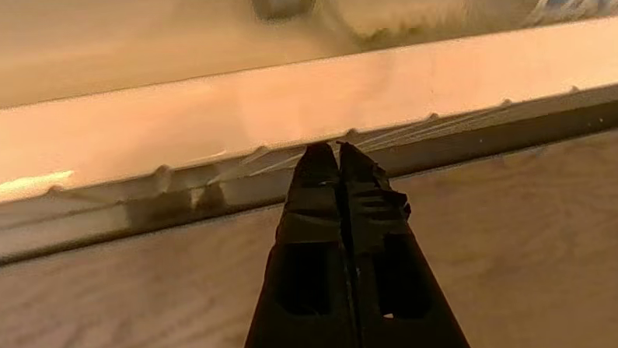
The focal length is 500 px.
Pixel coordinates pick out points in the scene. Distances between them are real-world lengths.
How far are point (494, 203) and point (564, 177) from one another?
10.9 centimetres

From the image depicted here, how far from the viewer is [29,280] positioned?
1.554ft

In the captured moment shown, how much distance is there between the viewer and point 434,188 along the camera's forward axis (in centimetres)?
59.7

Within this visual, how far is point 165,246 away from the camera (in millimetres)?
511

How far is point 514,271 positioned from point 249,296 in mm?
326

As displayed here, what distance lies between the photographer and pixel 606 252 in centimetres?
65.4

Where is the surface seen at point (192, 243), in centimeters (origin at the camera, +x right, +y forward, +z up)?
(-12.3, 51.8, -7.3)

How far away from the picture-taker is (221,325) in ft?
1.701

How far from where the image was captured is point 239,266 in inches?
20.84

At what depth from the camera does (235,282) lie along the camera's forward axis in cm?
52.7

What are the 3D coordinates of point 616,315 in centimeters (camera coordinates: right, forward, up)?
(39.8, 65.2, -18.3)

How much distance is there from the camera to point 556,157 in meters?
0.644

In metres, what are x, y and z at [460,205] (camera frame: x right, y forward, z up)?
(0.181, 0.604, -0.038)

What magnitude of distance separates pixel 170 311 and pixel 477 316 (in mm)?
357

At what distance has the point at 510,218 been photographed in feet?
2.035
